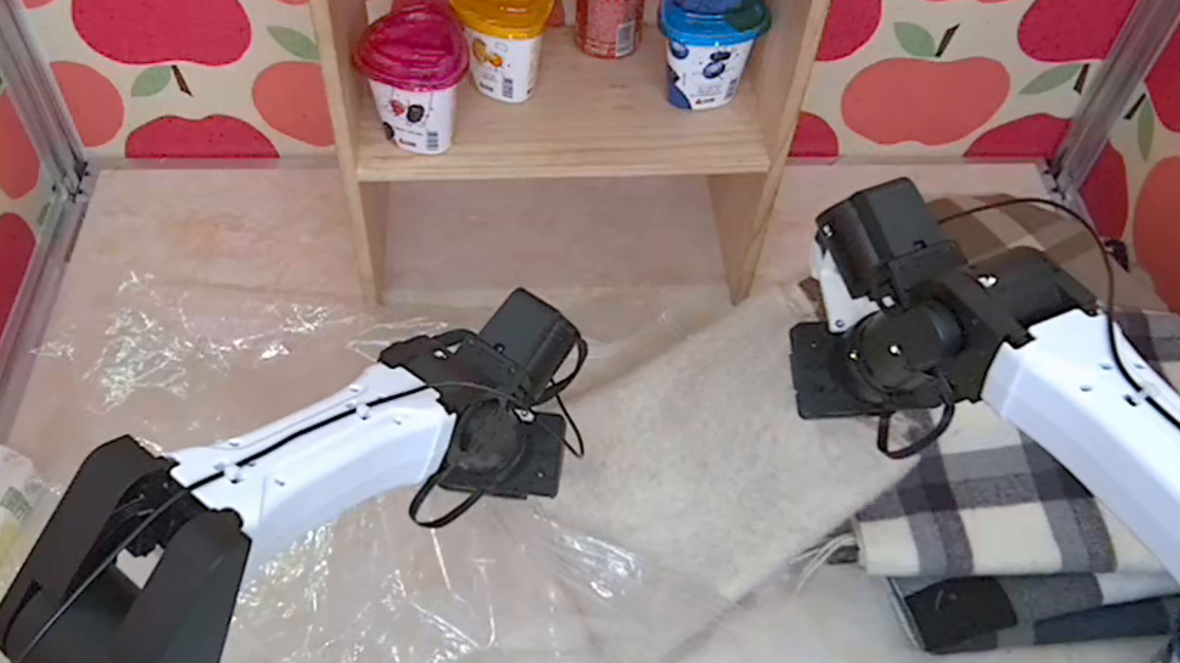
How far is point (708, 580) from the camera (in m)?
0.854
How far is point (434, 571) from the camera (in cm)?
85.3
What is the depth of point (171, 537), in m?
0.470
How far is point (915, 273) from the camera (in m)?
0.634
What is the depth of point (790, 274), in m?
1.128
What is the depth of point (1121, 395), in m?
0.515
